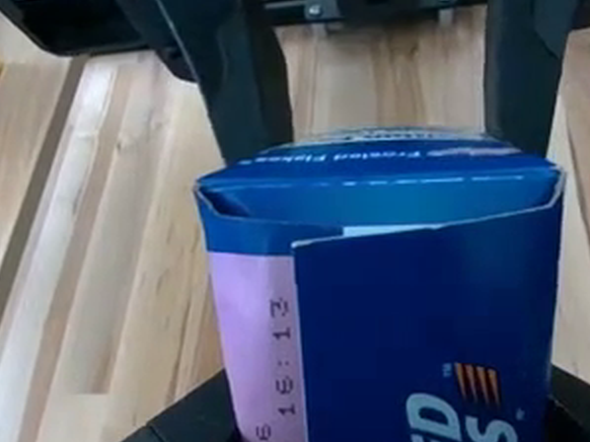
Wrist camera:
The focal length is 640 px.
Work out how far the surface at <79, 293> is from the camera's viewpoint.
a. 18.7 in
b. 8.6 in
a

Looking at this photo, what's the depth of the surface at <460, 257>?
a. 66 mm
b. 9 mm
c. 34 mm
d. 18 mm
a

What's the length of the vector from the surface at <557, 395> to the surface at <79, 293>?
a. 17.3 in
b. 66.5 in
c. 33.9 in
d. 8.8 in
a

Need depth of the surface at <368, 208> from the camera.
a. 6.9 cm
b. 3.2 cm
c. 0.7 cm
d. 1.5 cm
a

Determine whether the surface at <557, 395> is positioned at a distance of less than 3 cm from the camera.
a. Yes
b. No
b

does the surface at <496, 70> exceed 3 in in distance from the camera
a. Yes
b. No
a

